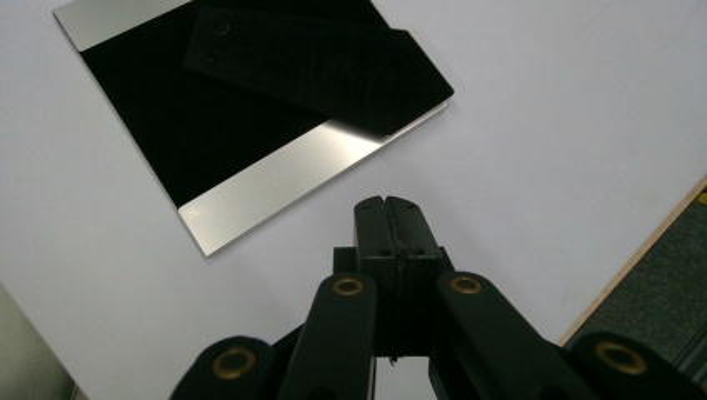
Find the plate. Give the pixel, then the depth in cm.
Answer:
(207,125), 19.3 cm

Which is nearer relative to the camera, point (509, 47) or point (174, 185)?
point (174, 185)

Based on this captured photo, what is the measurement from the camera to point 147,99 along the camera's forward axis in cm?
19.1

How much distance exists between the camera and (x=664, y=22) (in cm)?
25.6

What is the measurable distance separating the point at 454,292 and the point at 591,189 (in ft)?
0.67

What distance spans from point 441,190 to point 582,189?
93mm

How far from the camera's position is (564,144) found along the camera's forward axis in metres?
0.23

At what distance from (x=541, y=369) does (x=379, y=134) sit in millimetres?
163

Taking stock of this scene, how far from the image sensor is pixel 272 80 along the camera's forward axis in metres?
0.20

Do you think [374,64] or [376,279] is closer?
[376,279]

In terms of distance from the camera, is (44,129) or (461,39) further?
(461,39)

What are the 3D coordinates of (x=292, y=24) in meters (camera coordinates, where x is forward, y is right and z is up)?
(0.208, -0.035, 0.101)

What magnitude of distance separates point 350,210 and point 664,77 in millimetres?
238

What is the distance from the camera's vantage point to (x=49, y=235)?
17.5 centimetres

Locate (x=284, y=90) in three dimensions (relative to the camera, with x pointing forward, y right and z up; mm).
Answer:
(199, -38, 60)

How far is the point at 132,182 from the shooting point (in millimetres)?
186

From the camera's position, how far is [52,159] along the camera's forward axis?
7.23 inches

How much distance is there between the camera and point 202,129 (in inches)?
7.56
